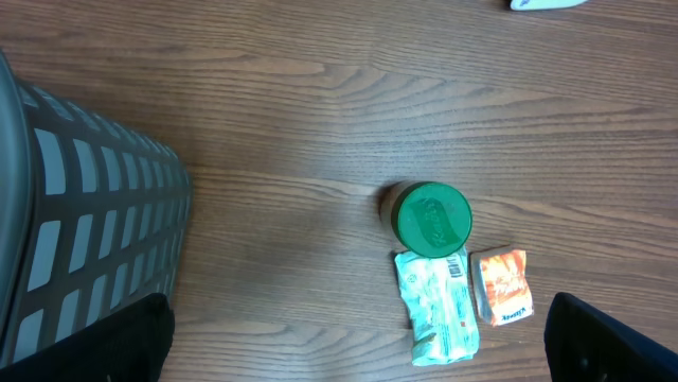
How much distance lies between pixel (230, 304) and pixel (137, 27), point to point in millimeters? Leave out the unit. -> 309
How much distance lies between pixel (109, 167) and pixel (591, 73), point to point in millimeters? Leave out the unit. -> 467
How much distance lies between pixel (450, 195) and pixel (499, 39), point to point in millimeters? Leave out the unit. -> 206
From this vantage point, how far off is pixel (397, 152) in millimeters? Leave out the unit. -> 375
